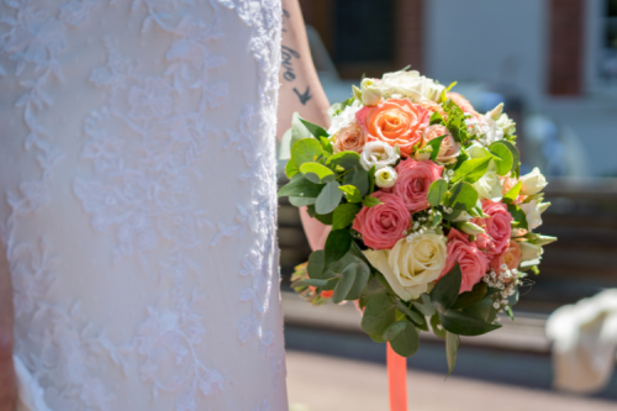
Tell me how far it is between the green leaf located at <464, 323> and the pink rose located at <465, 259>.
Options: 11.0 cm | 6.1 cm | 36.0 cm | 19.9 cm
6.1 cm
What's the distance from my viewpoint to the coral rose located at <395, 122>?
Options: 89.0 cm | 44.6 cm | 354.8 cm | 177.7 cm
89.0 cm
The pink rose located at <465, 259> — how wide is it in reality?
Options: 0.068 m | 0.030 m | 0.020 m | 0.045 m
0.045 m
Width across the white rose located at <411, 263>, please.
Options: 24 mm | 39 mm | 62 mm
62 mm
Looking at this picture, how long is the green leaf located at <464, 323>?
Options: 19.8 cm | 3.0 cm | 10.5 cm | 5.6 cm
5.6 cm
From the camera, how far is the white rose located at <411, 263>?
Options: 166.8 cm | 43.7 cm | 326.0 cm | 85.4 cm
85.4 cm
